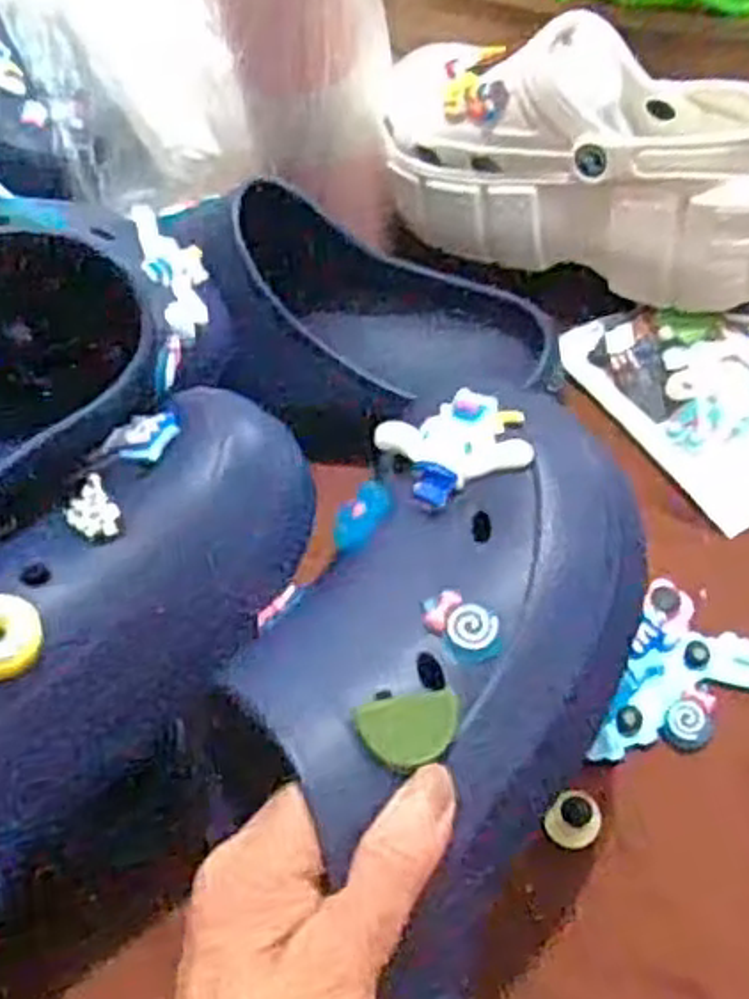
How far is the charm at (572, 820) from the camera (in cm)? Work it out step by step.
Edges: (572, 789), (572, 851)
Actual span: about 2.3 cm
Apparent span = 851 - 789 = 62 px
Focal length: about 1110 px
Depth = focal length * actual span / apparent span = 1110 * 2.3 / 62 = 41.2 cm
